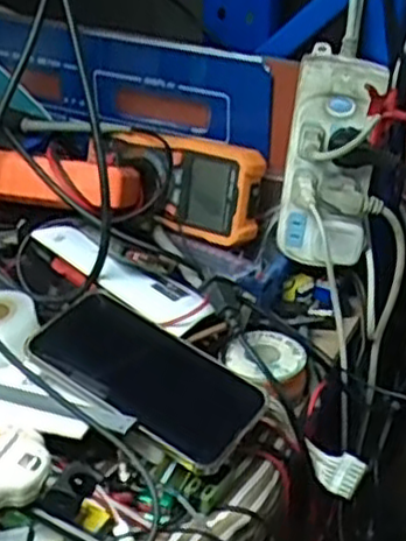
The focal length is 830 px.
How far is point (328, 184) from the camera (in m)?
0.662
